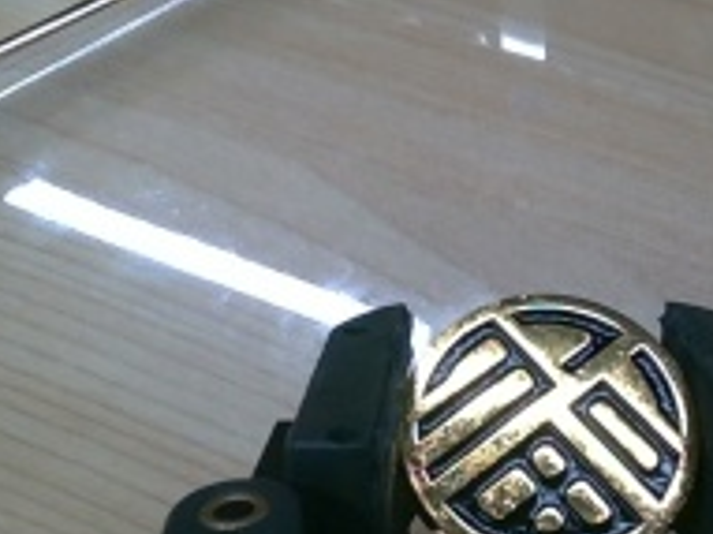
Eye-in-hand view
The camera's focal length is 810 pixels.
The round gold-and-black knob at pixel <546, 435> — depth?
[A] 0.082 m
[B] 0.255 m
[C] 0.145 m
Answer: A
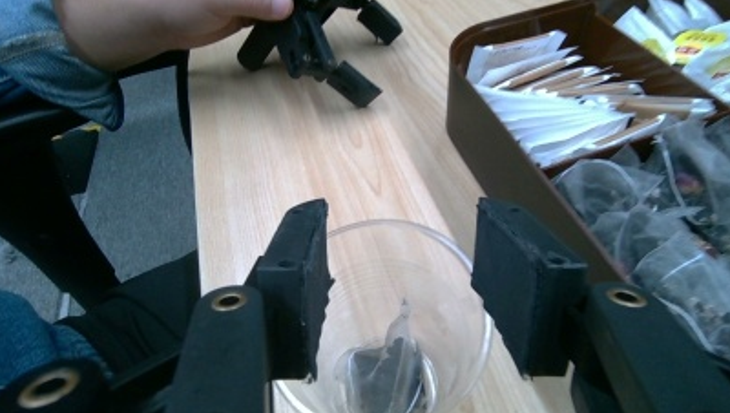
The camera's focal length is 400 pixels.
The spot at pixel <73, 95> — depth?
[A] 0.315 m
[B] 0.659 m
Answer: A
